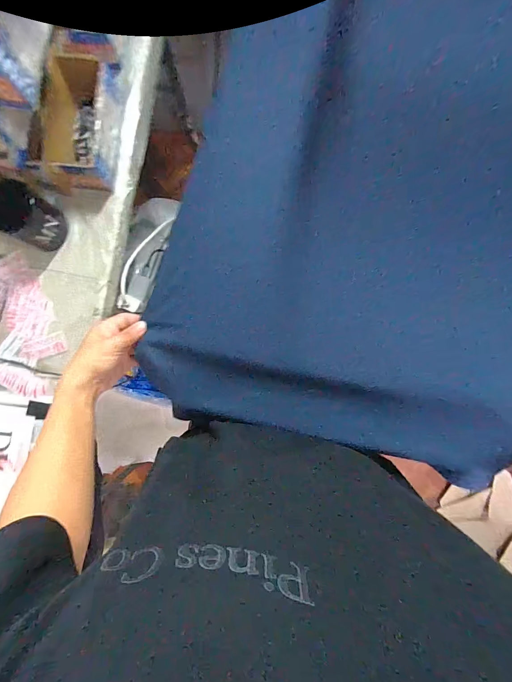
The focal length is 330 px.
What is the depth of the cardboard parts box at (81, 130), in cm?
53.0
